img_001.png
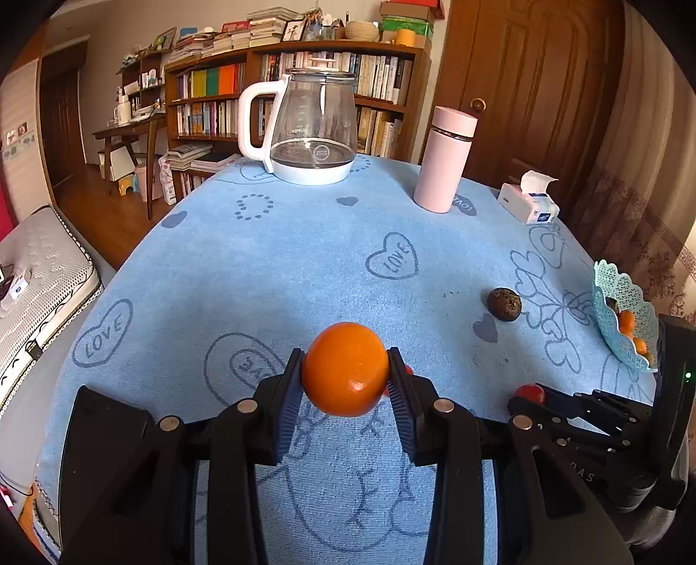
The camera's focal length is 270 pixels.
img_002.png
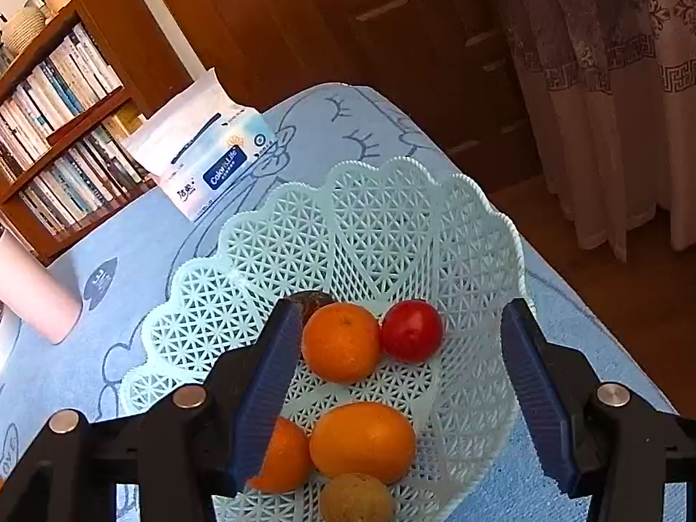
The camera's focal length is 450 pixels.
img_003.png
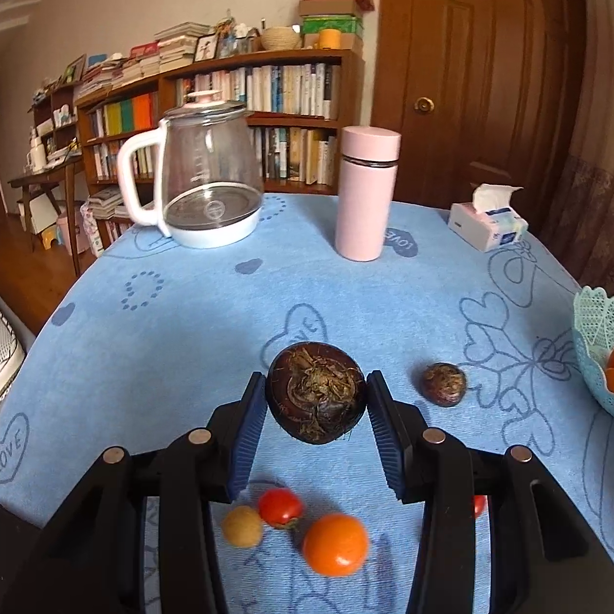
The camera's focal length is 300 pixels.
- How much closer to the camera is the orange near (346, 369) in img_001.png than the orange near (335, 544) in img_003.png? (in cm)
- 2.4 cm
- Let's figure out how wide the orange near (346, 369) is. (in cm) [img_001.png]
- 3.6 cm
